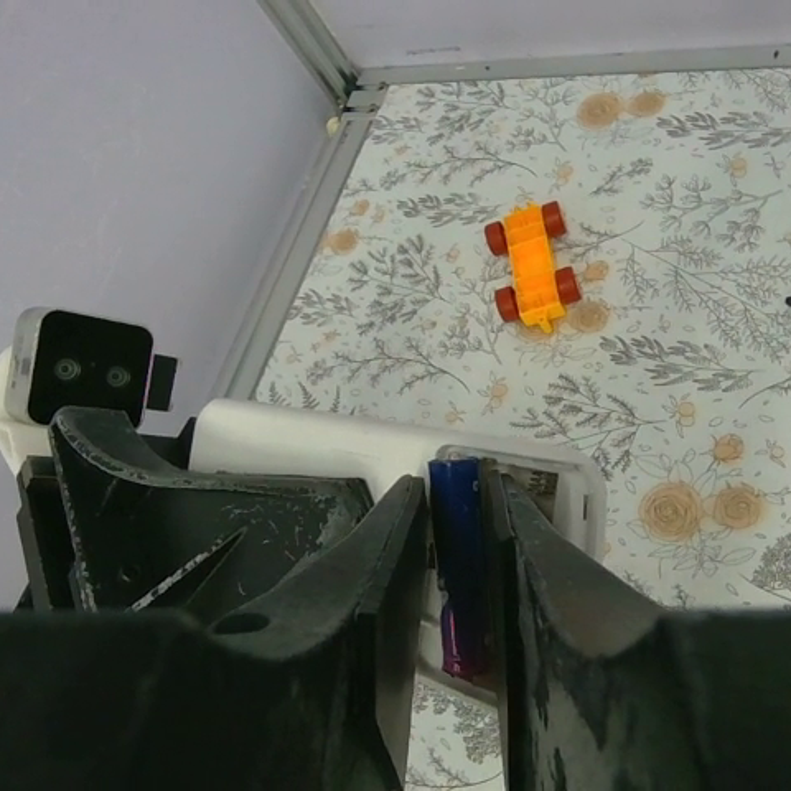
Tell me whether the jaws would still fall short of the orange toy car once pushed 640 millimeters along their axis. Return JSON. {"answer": false}
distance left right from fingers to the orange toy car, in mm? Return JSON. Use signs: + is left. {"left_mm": -55}
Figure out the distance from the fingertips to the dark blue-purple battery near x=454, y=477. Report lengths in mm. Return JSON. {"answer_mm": 11}
